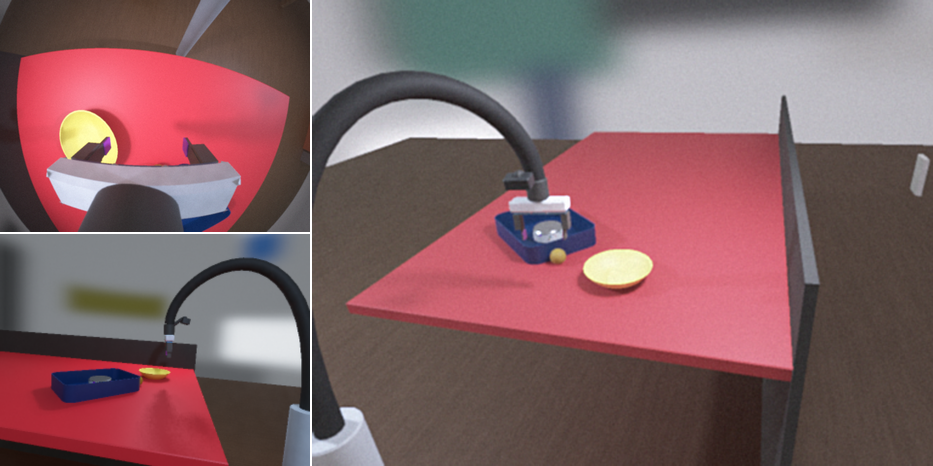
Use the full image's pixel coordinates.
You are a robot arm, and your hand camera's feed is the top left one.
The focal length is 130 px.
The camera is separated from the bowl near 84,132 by 28.0 centimetres.
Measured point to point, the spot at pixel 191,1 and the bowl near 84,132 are 150.8 centimetres apart.
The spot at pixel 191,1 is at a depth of 91.0 centimetres.
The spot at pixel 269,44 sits 94.9 centimetres from the camera.
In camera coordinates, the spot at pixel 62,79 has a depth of 26.2 centimetres.
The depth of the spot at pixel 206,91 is 26.3 centimetres.
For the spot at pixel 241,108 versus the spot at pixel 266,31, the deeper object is the spot at pixel 266,31.
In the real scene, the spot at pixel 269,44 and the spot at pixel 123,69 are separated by 183.7 centimetres, point to point.
